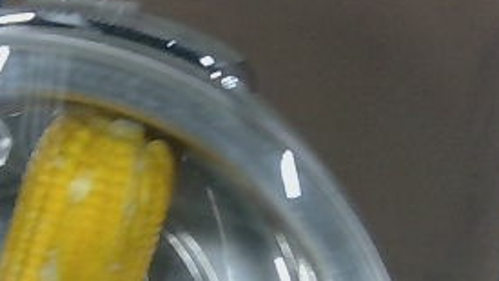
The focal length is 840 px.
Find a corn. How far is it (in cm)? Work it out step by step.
Pixel: (97, 184)
Edge pixels: (8, 233), (144, 278)
Span in pixels = √((144 − 8)² + (278 − 233)²) = 143 px
Physical span ≈ 4.9 cm
Depth = focal length × physical span / span in pixels = 840 × 4.9 / 143 = 28.8 cm
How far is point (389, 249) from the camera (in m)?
0.368
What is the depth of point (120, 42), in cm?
24.9
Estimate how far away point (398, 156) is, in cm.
36.4
